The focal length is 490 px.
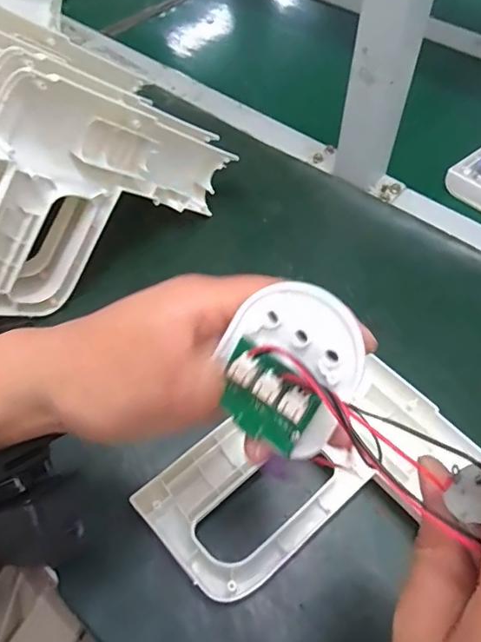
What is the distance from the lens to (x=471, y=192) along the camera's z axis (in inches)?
18.47

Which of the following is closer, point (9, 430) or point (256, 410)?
point (256, 410)

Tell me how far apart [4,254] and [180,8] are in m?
0.59

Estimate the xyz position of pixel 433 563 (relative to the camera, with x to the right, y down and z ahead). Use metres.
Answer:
(0.059, 0.073, 0.158)

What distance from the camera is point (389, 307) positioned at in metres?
0.45

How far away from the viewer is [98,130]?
0.37 meters

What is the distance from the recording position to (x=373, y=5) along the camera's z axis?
1.147 feet

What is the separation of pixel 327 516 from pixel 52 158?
31.4 cm

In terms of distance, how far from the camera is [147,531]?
317mm

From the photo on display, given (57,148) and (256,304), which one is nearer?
(256,304)

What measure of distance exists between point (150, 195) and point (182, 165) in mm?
51

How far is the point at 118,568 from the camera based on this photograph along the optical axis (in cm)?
31.5

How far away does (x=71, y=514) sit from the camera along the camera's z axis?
0.22 m

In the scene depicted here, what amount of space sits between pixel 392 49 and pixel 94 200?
10.30 inches

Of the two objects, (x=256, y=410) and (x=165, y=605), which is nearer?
(x=256, y=410)

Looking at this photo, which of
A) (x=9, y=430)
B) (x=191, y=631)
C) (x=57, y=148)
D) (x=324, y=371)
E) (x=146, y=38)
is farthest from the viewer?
(x=146, y=38)

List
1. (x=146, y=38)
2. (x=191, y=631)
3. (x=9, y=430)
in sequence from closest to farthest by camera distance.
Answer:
(x=9, y=430) < (x=191, y=631) < (x=146, y=38)

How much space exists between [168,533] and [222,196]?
0.29 m

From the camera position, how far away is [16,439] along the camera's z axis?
227 mm

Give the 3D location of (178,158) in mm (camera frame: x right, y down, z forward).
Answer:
(-56, -147, 431)

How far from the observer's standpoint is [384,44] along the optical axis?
36.2cm

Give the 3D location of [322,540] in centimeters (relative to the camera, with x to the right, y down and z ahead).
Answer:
(5.2, 13.7, 32.6)

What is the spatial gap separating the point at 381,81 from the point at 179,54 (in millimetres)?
582
